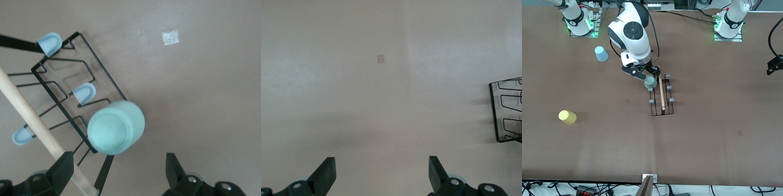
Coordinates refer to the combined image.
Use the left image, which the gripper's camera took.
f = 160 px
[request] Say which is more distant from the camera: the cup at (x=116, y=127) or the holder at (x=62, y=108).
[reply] The holder is deeper.
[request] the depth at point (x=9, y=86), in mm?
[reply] About 157 mm.
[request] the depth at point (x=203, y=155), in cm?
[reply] It's about 34.2 cm away.
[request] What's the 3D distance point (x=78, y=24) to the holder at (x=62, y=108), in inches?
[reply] It comes to 6.9 in.
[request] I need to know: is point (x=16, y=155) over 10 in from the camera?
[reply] yep
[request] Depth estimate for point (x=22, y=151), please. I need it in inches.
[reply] It's roughly 14.6 in from the lens.
